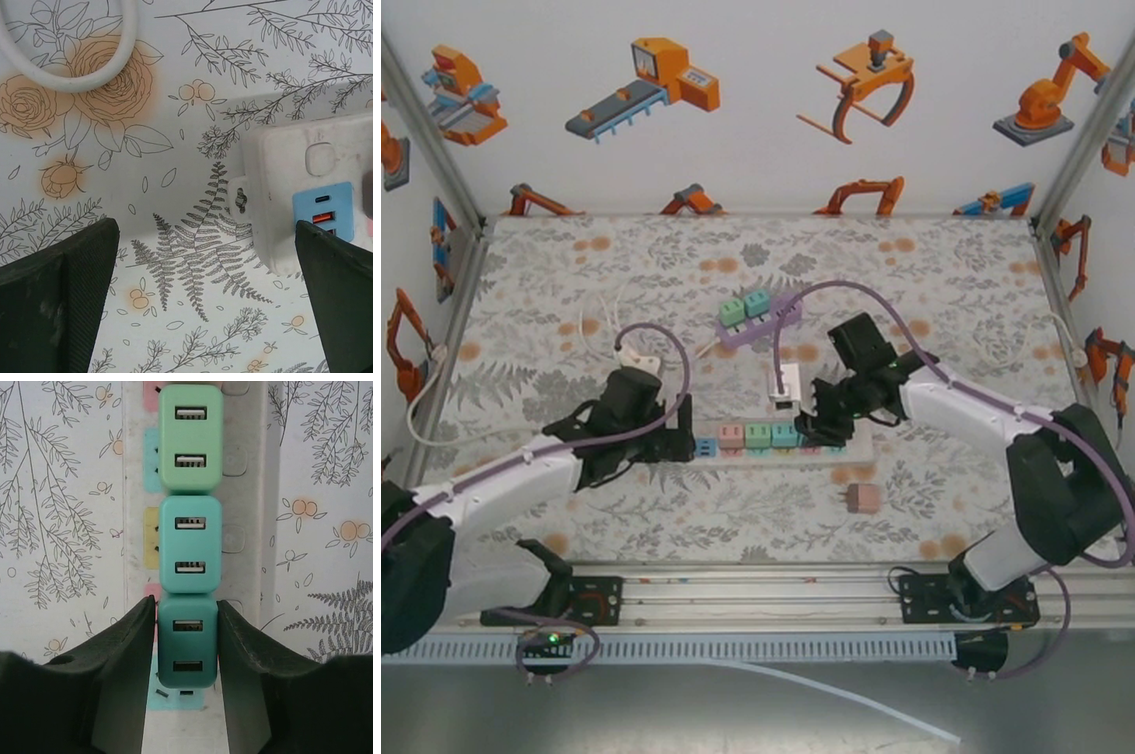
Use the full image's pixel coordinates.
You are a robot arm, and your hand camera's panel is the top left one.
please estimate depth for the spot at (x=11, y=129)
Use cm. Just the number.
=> 15.2
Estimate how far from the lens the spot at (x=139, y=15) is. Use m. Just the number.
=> 0.149
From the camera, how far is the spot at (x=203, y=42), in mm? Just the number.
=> 156
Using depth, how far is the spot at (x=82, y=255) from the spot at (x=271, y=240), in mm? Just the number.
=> 91
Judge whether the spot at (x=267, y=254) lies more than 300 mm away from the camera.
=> No.
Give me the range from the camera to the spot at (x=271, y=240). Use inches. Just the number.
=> 6.0
